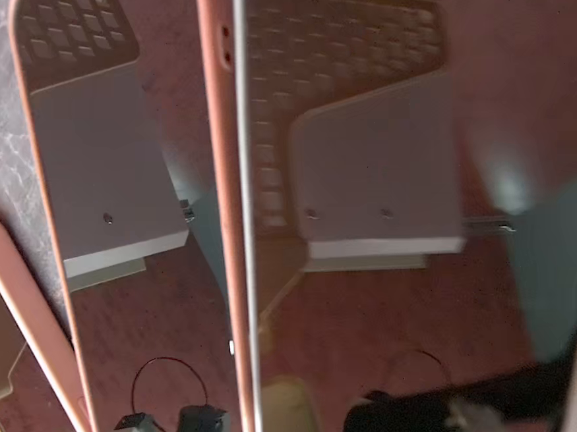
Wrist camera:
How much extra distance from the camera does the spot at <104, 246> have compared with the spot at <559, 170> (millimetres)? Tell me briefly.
71 mm, approximately.
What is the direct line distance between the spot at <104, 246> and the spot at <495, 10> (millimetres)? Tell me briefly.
I get 119 mm.
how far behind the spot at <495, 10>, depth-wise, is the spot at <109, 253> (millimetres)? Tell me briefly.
It's 68 mm deeper.
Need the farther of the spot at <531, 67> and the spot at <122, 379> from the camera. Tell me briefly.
Looks like the spot at <122, 379>.
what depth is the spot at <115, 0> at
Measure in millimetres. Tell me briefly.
The camera is 122 mm from the spot at <115, 0>.
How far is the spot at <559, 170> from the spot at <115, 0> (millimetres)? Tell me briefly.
It comes to 109 mm.
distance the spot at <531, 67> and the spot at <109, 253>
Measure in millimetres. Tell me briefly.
My estimate is 121 mm.
